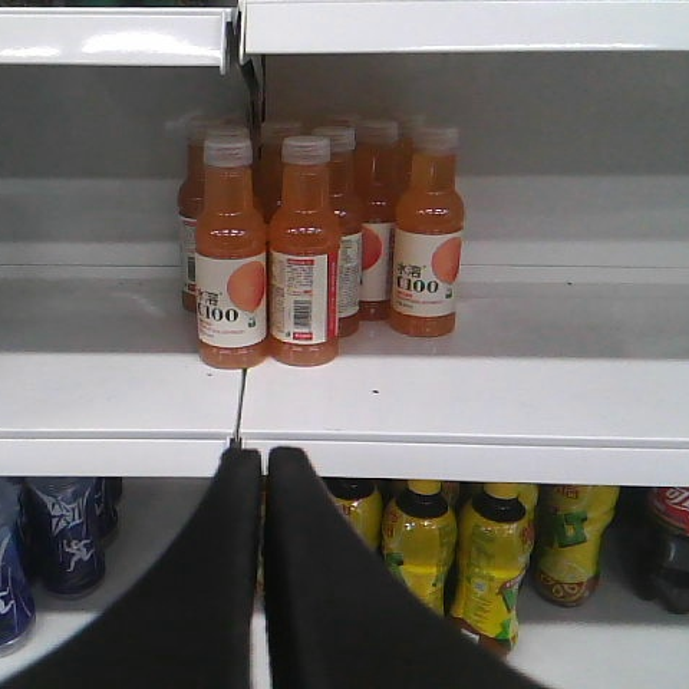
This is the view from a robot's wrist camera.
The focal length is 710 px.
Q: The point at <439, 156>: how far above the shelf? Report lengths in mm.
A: 172 mm.
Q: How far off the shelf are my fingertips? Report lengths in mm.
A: 224 mm.
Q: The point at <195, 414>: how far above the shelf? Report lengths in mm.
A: 0 mm.
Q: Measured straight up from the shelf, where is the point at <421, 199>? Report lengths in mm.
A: 133 mm.
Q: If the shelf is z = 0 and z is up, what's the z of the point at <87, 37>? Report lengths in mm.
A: 282 mm.
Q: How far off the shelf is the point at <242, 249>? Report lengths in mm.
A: 112 mm.
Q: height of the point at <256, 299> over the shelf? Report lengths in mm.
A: 64 mm.
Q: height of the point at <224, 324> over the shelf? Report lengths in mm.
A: 43 mm.
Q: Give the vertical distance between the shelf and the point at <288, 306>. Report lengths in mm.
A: 58 mm.
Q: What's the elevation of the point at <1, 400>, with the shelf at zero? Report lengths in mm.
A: 0 mm.
